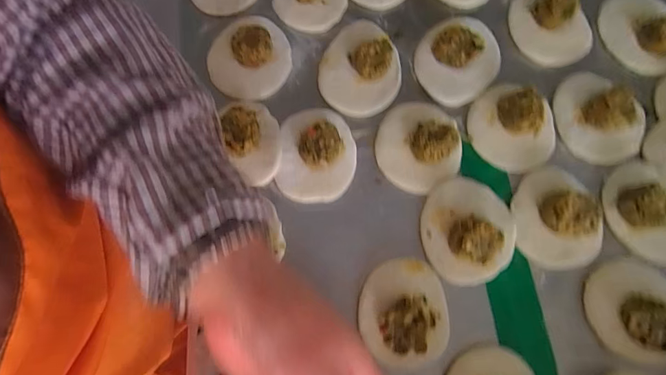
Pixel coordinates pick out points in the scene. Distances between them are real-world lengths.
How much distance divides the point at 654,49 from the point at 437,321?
0.368 metres

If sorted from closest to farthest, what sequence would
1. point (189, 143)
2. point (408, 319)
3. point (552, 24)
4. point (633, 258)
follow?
point (189, 143)
point (408, 319)
point (633, 258)
point (552, 24)

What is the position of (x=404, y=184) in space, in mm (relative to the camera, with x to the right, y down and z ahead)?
(69, -3, 385)

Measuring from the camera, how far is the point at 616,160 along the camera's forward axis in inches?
15.52

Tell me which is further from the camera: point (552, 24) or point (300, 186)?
point (552, 24)

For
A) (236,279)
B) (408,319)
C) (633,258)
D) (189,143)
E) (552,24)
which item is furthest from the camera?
(552,24)

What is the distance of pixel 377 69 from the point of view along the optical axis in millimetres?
394

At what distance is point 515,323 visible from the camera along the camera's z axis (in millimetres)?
371

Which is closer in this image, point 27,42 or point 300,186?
point 27,42

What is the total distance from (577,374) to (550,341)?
3.3 centimetres

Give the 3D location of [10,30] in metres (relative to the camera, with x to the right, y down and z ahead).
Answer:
(-0.153, -0.074, 0.177)

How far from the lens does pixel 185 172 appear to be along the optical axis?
19.0 centimetres

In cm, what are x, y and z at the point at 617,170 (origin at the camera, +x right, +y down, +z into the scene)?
(27.8, -1.7, 39.6)

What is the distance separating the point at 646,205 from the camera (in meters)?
0.357

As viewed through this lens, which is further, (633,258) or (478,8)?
(478,8)

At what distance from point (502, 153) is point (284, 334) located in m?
0.313

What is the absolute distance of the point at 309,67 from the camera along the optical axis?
0.413 metres

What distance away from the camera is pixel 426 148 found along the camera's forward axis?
0.363 meters

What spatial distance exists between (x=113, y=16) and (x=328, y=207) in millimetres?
232

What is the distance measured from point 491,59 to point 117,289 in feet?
1.350

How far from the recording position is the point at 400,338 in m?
0.332

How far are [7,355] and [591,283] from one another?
1.398 ft

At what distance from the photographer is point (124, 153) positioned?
0.584 feet
